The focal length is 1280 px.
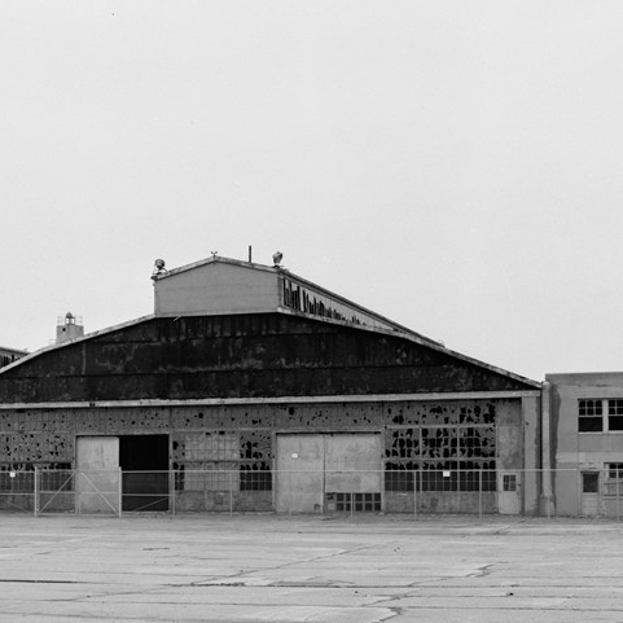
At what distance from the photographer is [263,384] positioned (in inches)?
2268

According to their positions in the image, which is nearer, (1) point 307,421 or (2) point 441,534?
(2) point 441,534

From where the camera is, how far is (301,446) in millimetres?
57045

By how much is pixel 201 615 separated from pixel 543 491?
35.6 metres

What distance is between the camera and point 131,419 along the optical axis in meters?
59.6

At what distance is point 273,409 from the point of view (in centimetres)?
5752

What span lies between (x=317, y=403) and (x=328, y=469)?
9.68ft

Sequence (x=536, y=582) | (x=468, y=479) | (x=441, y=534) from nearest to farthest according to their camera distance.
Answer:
(x=536, y=582)
(x=441, y=534)
(x=468, y=479)

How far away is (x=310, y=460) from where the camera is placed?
56.8 m

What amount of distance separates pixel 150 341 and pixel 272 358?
243 inches

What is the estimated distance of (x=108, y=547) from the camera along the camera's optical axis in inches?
1462

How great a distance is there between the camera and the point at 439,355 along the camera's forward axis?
180 feet

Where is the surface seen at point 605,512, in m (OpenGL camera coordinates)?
(12.02, -8.21, -52.11)

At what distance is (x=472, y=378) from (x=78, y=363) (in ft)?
61.9

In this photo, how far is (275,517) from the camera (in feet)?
180

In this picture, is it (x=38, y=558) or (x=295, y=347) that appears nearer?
(x=38, y=558)

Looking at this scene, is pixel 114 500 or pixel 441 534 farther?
pixel 114 500

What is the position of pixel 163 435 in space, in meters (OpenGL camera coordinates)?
(-6.81, -5.74, -59.19)

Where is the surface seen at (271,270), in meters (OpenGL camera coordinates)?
(-1.82, 1.87, -58.04)

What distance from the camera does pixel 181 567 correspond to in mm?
28913

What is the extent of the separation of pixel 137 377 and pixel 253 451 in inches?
260

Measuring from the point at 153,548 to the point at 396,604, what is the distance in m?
16.9

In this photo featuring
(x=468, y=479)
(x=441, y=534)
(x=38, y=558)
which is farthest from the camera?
(x=468, y=479)
